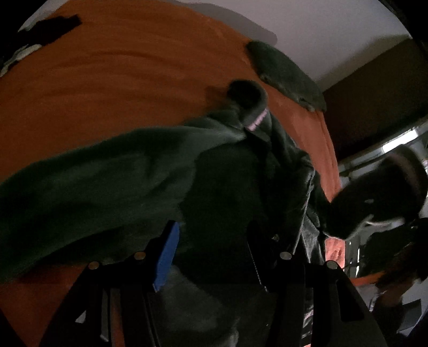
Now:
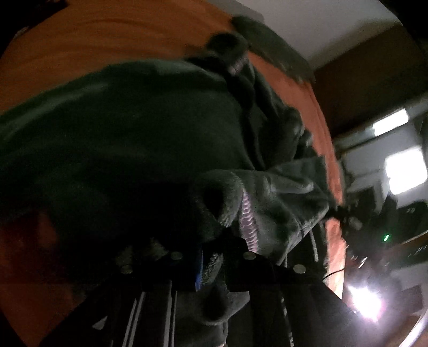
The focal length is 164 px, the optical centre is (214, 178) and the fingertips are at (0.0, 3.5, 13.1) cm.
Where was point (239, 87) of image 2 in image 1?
[257, 141]
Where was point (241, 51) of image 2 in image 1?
[263, 109]
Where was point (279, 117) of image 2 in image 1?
[290, 164]
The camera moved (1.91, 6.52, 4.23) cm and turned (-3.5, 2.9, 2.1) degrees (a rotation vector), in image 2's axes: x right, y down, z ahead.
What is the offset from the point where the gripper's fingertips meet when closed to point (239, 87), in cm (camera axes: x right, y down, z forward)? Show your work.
In image 1: (257, 141)
Lens distortion: too large to triangulate
Depth: about 25.0 cm
Right of the camera: about 4.3 cm
Down from the camera: about -15.8 cm
From the fingertips = (right, down, depth) - fingertips = (4.3, -15.8, 25.0) - (0.0, 3.5, 13.1) = (4.3, -19.3, 11.9) cm
Between the fingers? no
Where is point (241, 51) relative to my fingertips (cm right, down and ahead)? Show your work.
In image 1: (263, 109)
Lens distortion: too large to triangulate
Depth: about 20.5 cm
Right of the camera: about 4.4 cm
Down from the camera: about -20.9 cm
From the fingertips = (right, down, depth) - fingertips = (4.4, -20.9, 20.5) - (0.0, 3.5, 13.1) = (4.4, -24.4, 7.4) cm
Between the fingers? no
